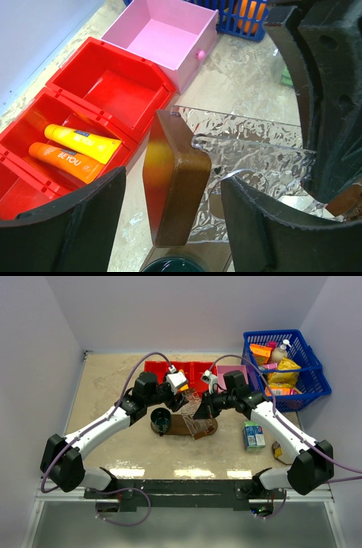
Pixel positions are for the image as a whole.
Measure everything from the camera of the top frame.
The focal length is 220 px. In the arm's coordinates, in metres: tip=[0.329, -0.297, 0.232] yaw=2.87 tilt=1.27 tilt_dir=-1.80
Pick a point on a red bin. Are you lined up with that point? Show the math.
Red bin: pixel (107, 96)
Where the gripper would land if lowered straight down: (172, 174)
Error right in the picture ≈ -0.169 m
Error up in the picture ≈ 0.215 m
Picture right, in the arm's axes = (cos(yaw), sin(yaw)) = (cos(2.87), sin(2.87)) = (-0.963, 0.268)
Picture up, in the arm's axes = (-sin(yaw), cos(yaw)) = (-0.268, -0.963)
Move = error right × picture right + error up × picture up = -0.169 × (-0.963, 0.268) + 0.215 × (-0.268, -0.963) = (0.105, -0.252) m
Goal = tip + move = (0.329, -0.297) + (0.105, -0.252) = (0.434, -0.549) m
Length of the move = √(0.105² + (-0.252)²) = 0.273 m
Lined up (within 0.02 m)? 0.273 ≥ 0.02, so no
